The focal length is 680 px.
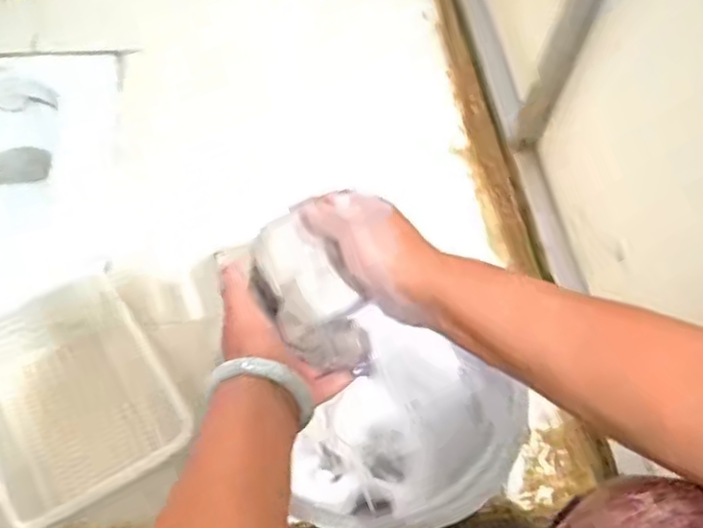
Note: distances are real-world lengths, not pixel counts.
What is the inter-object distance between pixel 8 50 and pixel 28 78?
7.7cm

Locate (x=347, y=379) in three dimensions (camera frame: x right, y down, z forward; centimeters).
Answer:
(-0.4, 9.4, 54.1)

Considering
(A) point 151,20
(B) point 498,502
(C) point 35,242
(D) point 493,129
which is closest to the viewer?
(B) point 498,502

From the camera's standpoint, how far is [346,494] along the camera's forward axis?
2.450 feet

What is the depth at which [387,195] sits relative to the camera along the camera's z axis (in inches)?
46.14

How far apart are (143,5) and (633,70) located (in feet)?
2.970

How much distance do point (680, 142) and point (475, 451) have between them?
0.432 metres

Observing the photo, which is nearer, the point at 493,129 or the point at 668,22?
the point at 668,22

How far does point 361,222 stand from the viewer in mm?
470

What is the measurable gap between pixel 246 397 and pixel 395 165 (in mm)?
830

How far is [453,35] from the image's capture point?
1.311 metres

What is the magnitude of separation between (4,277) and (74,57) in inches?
17.93

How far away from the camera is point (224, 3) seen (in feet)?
4.380

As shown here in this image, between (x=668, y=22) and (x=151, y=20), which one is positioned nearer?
(x=668, y=22)

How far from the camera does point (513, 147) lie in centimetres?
110.8

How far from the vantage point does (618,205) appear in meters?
0.932

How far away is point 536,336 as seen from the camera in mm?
399

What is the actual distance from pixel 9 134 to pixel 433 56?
79.8 centimetres

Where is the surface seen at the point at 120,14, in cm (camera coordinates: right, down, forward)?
(-44.6, -47.4, 130.2)

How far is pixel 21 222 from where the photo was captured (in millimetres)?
1076

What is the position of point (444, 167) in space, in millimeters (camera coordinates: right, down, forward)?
(152, -158, 1164)

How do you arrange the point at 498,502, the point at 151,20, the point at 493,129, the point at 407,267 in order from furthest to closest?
the point at 151,20
the point at 493,129
the point at 498,502
the point at 407,267

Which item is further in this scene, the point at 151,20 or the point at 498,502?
the point at 151,20
